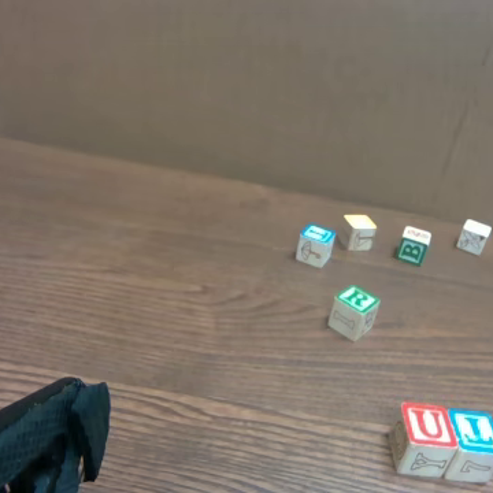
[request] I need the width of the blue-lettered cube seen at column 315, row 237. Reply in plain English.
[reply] Looks like 35 millimeters.
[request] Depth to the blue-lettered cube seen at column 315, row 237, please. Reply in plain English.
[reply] The blue-lettered cube seen at column 315, row 237 sits about 450 millimeters away.
